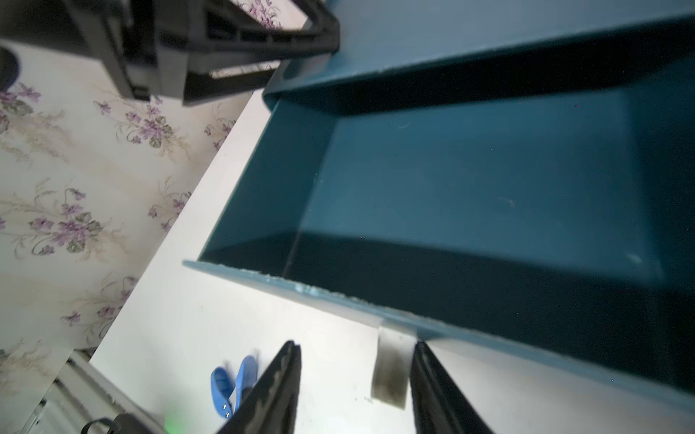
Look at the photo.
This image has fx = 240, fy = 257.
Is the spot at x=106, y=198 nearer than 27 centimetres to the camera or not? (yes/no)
no
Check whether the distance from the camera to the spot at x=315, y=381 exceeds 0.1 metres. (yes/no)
yes
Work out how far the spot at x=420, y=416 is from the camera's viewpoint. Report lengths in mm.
80
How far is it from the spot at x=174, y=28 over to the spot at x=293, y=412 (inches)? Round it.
6
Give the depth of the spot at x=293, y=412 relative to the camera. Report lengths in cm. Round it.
8
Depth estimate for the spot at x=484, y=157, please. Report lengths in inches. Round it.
6
